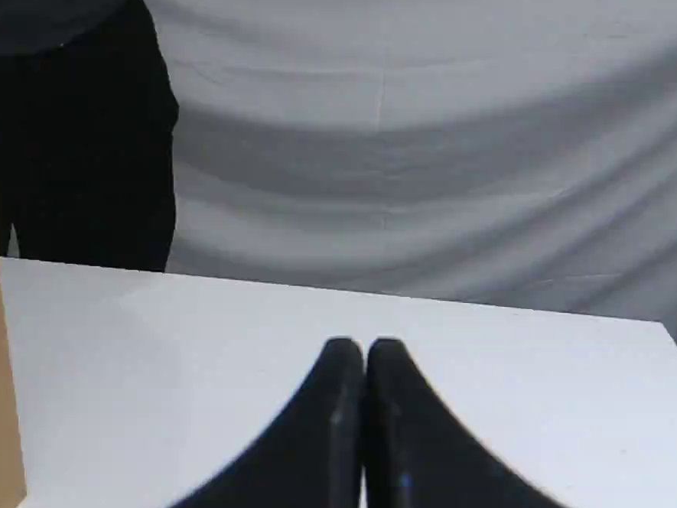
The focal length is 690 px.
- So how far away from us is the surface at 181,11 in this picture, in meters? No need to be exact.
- 1.3 metres
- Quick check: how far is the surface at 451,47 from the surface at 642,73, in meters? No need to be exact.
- 0.3 metres
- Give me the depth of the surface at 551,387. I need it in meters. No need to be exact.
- 0.6 metres
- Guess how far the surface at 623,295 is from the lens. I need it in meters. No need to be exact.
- 1.4 metres
